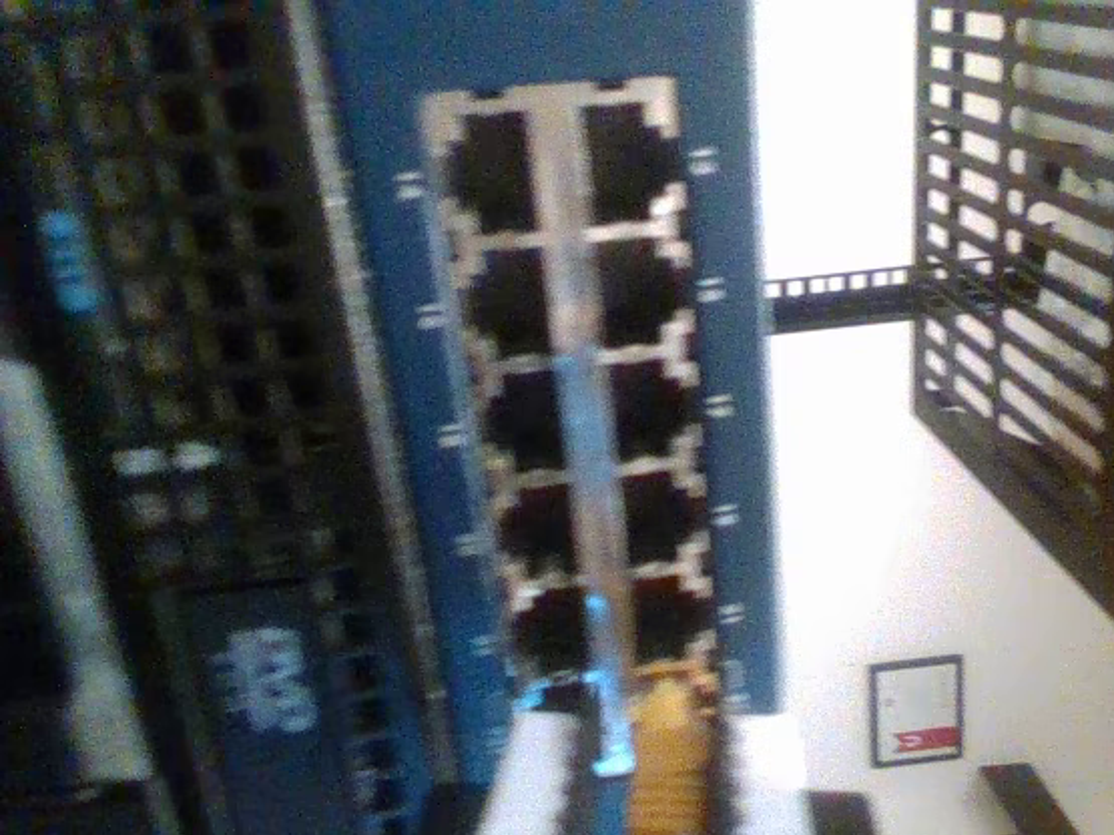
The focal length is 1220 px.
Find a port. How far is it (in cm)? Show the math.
Pixel: (635, 159)
Endpoints: (627, 104), (640, 220)
Apparent span = √((640 - 627)² + (220 - 104)²) = 117 px
Actual span ≈ 1.2 cm
Distance = focal length × actual span / apparent span = 1220 × 1.2 / 117 = 12.5 cm
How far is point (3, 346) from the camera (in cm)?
11.7
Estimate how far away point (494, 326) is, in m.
0.138
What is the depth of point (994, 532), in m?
4.319
